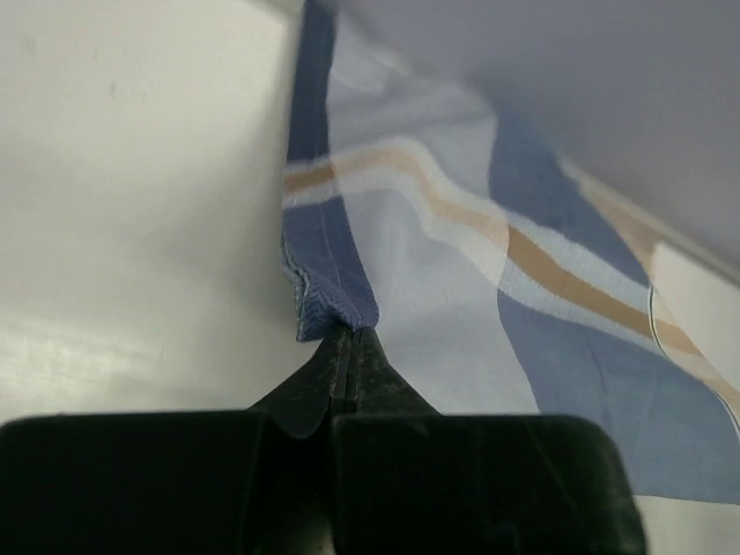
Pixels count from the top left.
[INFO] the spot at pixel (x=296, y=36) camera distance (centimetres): 41.7
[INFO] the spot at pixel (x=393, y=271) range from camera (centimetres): 35.2
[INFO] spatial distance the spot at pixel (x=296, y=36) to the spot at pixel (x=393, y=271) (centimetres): 24.5
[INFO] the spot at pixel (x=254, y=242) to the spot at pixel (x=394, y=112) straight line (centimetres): 18.2
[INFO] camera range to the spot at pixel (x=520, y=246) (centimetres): 43.8
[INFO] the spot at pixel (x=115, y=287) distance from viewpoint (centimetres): 29.0
